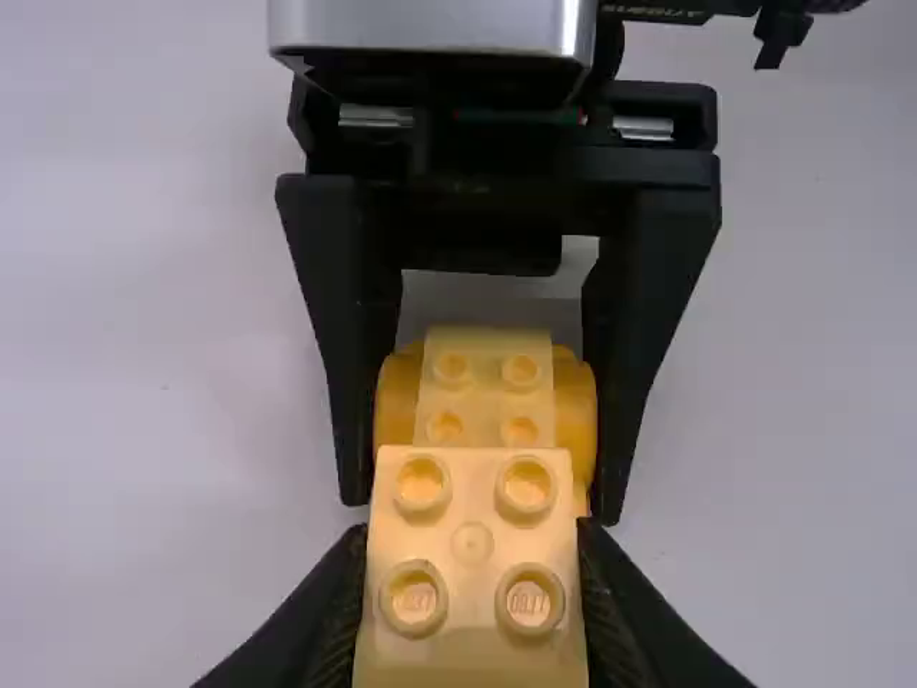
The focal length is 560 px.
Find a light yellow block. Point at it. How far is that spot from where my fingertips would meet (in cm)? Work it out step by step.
Where the fingertips would meet: at (473, 552), depth ≈ 9.5 cm
Light yellow block: at (473, 566), depth ≈ 8.0 cm
Ahead = object depth - fingertip depth = 8.0 - 9.5 = -1.5 cm
Right of the fingertips ≈ 0.0 cm
Down from the fingertips ≈ -0.3 cm
Total distance = √(ahead² + right² + down²) = √((-1.5)² + 0.0² + (-0.3)²) = 1.5 cm
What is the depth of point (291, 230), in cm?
12.4
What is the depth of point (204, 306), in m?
0.199
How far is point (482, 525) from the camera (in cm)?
8.3
